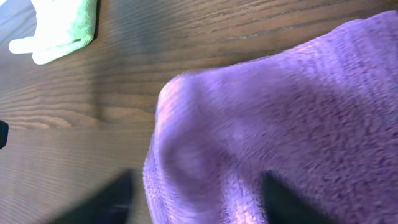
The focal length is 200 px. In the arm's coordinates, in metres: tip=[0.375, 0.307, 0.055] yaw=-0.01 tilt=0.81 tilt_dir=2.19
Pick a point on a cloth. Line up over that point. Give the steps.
Cloth: at (280, 112)
Going straight down, the gripper lands at: (240, 173)
Error right in the picture ≈ 0.030 m
Error up in the picture ≈ 0.042 m
Picture right, in the arm's axes = (cos(yaw), sin(yaw)) = (cos(-0.01), sin(-0.01)) = (1.000, -0.010)
Picture up, in the arm's axes = (-sin(yaw), cos(yaw)) = (0.010, 1.000)
Move = error right · picture right + error up · picture up = 0.030 · (1.000, -0.010) + 0.042 · (0.010, 1.000) = (0.030, 0.042) m
Target = tip + move = (0.375, 0.307) + (0.030, 0.042) = (0.405, 0.349) m
Distance to move = √(0.030² + 0.042²) = 0.052 m
Lined up already (within 0.02 m)? 0.052 ≥ 0.02, so no
